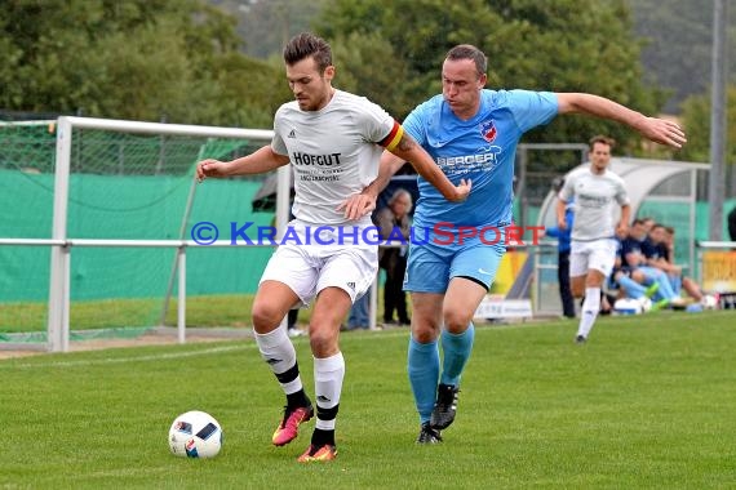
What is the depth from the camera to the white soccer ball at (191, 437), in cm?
819.5
